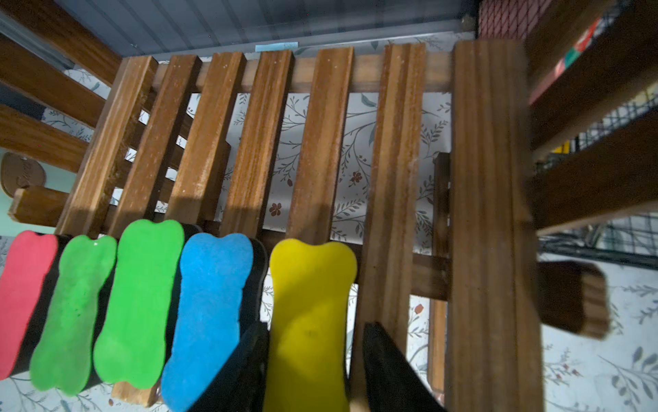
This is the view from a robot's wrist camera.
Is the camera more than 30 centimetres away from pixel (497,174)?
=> No
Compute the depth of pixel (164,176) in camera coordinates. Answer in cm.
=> 16.1 centimetres
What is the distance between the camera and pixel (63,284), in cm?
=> 12.4 centimetres
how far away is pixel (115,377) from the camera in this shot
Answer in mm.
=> 107 millimetres
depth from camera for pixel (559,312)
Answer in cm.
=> 8.7 centimetres
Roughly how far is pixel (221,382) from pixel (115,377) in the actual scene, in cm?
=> 8.7 centimetres
